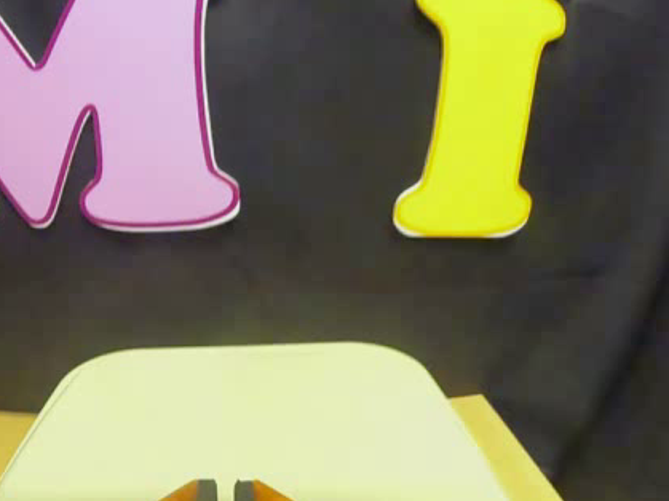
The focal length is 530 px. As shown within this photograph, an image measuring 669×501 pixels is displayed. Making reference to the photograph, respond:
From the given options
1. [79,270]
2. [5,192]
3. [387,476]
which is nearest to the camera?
[387,476]

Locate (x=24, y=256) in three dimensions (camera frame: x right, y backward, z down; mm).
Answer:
(-305, -440, 4)

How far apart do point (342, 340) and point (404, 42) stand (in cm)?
36.0

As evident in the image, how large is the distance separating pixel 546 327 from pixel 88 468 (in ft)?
1.905

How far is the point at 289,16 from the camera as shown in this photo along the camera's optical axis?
40.0cm

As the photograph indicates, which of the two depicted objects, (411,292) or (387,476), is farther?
(411,292)

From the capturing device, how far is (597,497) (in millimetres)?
658

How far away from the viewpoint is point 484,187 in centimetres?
50.9

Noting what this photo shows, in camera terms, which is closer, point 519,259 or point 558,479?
point 519,259

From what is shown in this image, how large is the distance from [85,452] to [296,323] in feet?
1.200

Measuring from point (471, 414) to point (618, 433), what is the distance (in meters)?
0.267

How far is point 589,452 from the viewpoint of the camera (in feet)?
2.281

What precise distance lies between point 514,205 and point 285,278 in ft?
0.857

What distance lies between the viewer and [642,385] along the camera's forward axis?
62.5cm

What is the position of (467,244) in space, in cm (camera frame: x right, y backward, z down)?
(14.3, -53.6, -0.8)

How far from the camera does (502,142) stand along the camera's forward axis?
0.490m

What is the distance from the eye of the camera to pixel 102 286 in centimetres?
47.7

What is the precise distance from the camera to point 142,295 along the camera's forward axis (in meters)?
0.491

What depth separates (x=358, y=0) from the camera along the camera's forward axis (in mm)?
406

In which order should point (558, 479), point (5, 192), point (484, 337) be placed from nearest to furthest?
1. point (5, 192)
2. point (484, 337)
3. point (558, 479)

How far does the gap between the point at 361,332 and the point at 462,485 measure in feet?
1.277

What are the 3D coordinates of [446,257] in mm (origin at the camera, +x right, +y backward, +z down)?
(121, -538, 8)
